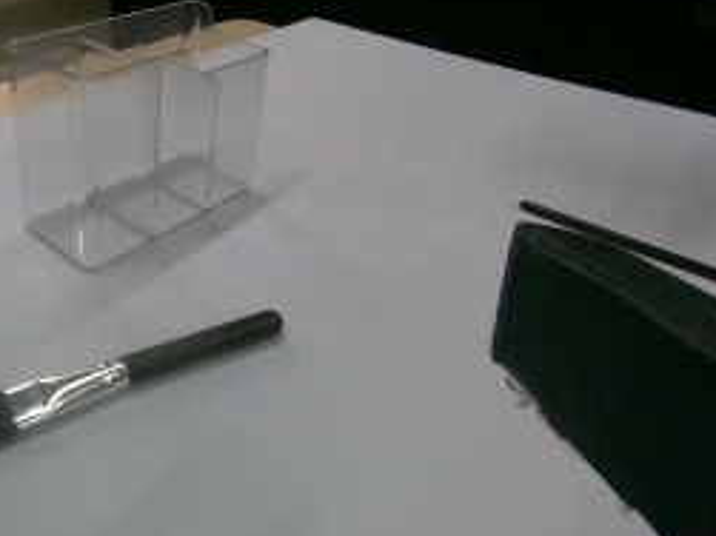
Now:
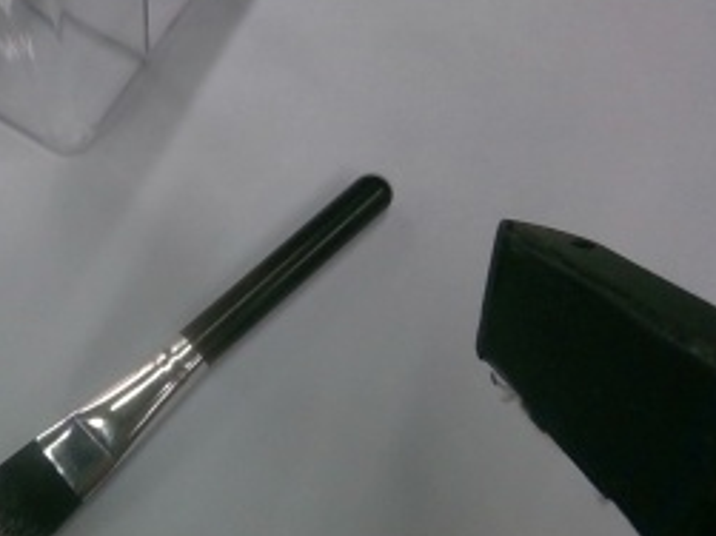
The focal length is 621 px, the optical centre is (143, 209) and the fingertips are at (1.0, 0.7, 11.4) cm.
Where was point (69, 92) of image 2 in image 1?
[99, 243]
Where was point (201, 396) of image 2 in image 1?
[122, 398]
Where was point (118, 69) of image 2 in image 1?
[134, 240]
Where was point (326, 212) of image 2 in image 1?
[235, 322]
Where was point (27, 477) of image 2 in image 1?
out of view
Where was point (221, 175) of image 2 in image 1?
[178, 299]
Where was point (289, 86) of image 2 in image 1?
[238, 268]
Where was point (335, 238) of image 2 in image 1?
[236, 332]
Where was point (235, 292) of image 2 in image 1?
[161, 346]
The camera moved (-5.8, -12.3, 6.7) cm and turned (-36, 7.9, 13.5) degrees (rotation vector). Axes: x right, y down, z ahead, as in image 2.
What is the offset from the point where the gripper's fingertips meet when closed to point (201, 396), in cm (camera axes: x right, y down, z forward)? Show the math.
In image 1: (122, 398)
Lens distortion: small
Corrected for the turn = (122, 398) rotated by (36, -7.9, -13.5) degrees = (31, 8)
Parallax in y = 8 - 396 = -388 px
Pixels from centre = 8 - 209 = -201 px
Depth = (focal length × move down - pixels from centre × move ahead) / parallax = (621 × (-12.3) - (-201) × 6.7) / (-388) = (-7638.3 - (-1346.7)) / (-388) = -6291.6 / (-388) = 16.2 cm
Right of the camera = (x - centre x) × depth / focal length = (201 - 143) × 16.2 / 621 = 1.5 cm
Down from the camera = (y - centre y) × depth / focal length = (396 - 209) × 16.2 / 621 = 4.9 cm
Offset = (right, down, depth) - fingertips = (1.5, 4.9, 16.2) - (1.0, 0.7, 11.4) = (0.5, 4.2, 4.8) cm
Between the fingers? no
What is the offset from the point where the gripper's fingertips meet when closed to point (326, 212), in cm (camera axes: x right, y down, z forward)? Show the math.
In image 1: (235, 322)
Lens distortion: small
Corrected for the turn = (235, 322) rotated by (36, -7.9, -13.5) degrees = (127, -103)
Parallax in y = -103 - 212 = -315 px
Pixels from centre = -103 - 209 = -312 px
Depth = (focal length × move down - pixels from centre × move ahead) / parallax = (621 × (-12.3) - (-312) × 6.7) / (-315) = (-7638.3 - (-2090.4)) / (-315) = -5547.9 / (-315) = 17.6 cm
Right of the camera = (x - centre x) × depth / focal length = (326 - 143) × 17.6 / 621 = 5.2 cm
Down from the camera = (y - centre y) × depth / focal length = (212 - 209) × 17.6 / 621 = 0.1 cm
Offset = (right, down, depth) - fingertips = (5.2, 0.1, 17.6) - (1.0, 0.7, 11.4) = (4.2, -0.6, 6.2) cm
Between the fingers? no
